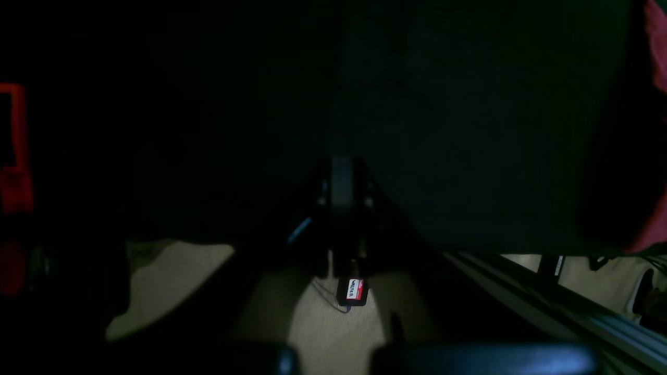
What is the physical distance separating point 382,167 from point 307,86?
6.2 centimetres

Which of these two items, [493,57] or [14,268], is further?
[493,57]

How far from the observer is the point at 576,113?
0.194 meters

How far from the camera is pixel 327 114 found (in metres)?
0.154

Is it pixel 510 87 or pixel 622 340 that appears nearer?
pixel 510 87

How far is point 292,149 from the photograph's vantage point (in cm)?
15.3

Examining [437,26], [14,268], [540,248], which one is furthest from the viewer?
[540,248]

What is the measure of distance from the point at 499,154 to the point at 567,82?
0.069 m

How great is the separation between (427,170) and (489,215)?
0.059m

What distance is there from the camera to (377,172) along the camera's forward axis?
16.7cm

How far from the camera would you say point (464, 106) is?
0.568ft

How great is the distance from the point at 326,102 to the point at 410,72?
5.2 cm

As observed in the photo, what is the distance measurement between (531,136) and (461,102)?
0.197 feet

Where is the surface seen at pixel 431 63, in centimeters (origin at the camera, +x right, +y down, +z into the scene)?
(5.3, -7.3, 16.3)

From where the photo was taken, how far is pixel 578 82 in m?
0.190

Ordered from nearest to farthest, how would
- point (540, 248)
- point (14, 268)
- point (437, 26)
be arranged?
point (14, 268) → point (437, 26) → point (540, 248)

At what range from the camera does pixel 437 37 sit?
0.528 ft

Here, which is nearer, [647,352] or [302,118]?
[302,118]

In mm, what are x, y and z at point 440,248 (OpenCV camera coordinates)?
(67, 38, 188)

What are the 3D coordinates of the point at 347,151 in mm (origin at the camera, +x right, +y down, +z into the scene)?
(5, -22, 160)

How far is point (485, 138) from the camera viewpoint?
18.1 centimetres

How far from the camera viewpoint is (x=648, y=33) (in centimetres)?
19.9

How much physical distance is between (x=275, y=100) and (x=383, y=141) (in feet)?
0.209
